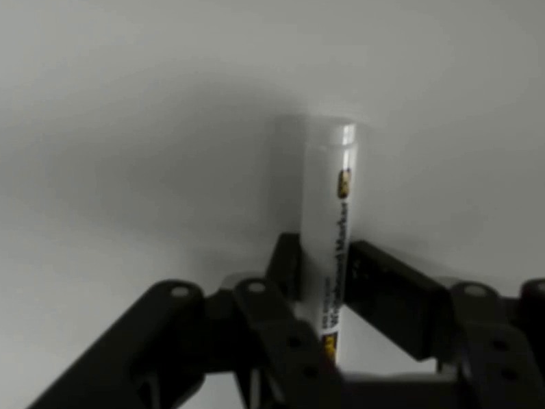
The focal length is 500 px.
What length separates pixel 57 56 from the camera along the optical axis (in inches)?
6.15

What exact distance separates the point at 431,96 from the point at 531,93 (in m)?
0.027

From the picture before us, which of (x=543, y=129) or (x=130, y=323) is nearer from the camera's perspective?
(x=130, y=323)

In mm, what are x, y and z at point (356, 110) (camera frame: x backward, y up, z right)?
(-154, 28, 25)

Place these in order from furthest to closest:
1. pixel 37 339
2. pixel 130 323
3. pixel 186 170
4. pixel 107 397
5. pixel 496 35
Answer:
pixel 37 339
pixel 186 170
pixel 496 35
pixel 130 323
pixel 107 397

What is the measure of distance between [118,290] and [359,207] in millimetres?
96

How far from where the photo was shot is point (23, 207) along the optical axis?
0.179m

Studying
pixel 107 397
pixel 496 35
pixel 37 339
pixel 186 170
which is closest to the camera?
pixel 107 397

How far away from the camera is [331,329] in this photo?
103 mm

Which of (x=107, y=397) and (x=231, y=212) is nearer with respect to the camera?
(x=107, y=397)

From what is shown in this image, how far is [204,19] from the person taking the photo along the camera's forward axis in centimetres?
14.8

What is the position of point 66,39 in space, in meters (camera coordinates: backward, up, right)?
(-0.154, 0.052, -0.065)

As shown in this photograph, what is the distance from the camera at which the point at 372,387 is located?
9.4 cm

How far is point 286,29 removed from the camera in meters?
0.147

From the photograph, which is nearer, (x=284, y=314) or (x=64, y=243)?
(x=284, y=314)

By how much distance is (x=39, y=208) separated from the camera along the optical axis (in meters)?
0.178

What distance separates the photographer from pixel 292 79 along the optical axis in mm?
152

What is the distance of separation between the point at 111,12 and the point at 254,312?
0.100 m

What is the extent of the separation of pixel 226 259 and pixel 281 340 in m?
0.081

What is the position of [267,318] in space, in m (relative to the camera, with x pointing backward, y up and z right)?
(-0.112, -0.025, -0.001)

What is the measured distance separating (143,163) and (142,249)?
0.033 metres

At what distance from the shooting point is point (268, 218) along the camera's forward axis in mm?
171

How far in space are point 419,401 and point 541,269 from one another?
0.317ft
